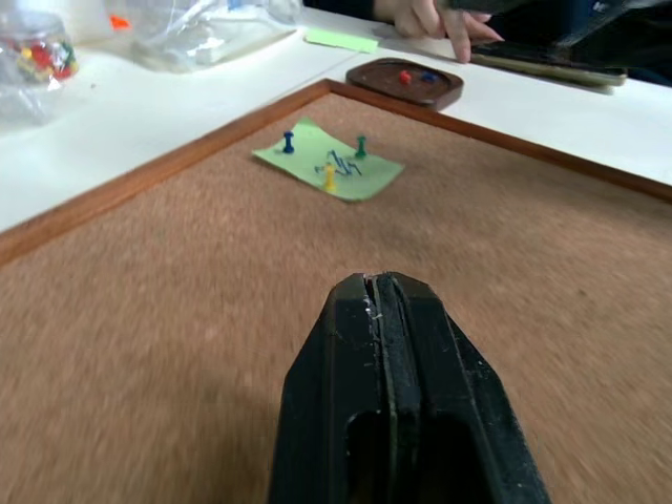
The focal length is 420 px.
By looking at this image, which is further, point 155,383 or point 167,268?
point 167,268

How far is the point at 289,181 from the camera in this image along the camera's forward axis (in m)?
0.229

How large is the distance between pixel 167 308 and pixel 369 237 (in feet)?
0.305

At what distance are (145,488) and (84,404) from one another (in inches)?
1.37

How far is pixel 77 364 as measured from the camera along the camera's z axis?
0.444 ft

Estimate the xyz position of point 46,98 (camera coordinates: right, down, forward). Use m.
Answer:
(-0.215, -0.117, 0.306)

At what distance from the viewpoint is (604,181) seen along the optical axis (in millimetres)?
254

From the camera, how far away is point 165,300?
159 millimetres

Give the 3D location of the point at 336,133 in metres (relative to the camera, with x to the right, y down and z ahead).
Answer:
(0.001, -0.081, 0.278)

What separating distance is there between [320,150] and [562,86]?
0.977 ft

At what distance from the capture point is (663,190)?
0.243 metres

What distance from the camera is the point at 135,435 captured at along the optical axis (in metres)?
0.120

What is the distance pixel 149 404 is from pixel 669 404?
170 millimetres

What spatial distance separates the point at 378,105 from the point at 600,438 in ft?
0.859

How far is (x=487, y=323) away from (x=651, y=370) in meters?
0.058

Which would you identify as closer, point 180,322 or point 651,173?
point 180,322

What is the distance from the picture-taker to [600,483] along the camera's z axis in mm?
117

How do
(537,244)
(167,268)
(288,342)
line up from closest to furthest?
(288,342) → (167,268) → (537,244)

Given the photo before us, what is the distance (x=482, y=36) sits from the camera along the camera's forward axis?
46.7cm

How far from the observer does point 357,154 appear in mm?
253

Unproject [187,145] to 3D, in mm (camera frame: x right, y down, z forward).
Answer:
(-88, -65, 245)

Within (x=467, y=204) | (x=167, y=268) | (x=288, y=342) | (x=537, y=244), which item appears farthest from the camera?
(x=467, y=204)
